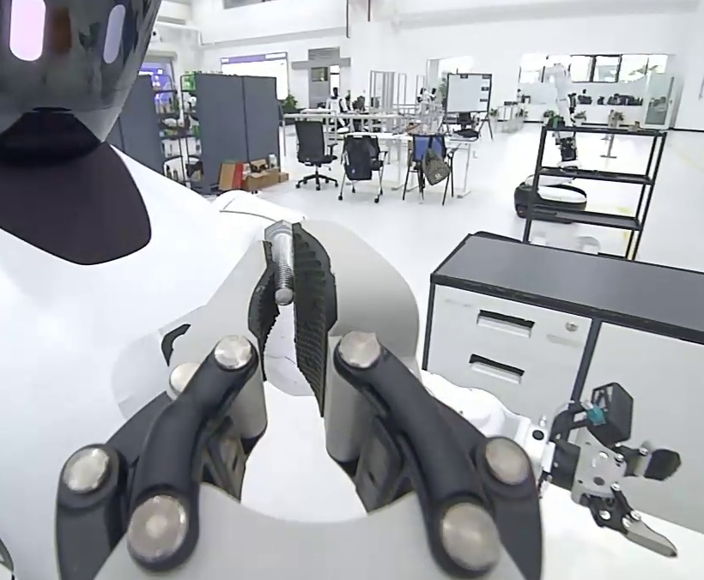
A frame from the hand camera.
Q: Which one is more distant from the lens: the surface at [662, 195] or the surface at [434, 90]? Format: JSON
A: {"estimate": "surface at [434, 90]"}
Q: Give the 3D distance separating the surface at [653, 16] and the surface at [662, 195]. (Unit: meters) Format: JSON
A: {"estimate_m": 2.74}
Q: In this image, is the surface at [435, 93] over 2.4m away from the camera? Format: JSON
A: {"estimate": true}
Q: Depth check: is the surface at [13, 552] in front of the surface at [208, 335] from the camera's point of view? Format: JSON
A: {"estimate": false}
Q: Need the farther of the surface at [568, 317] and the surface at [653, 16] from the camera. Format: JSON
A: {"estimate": "surface at [653, 16]"}
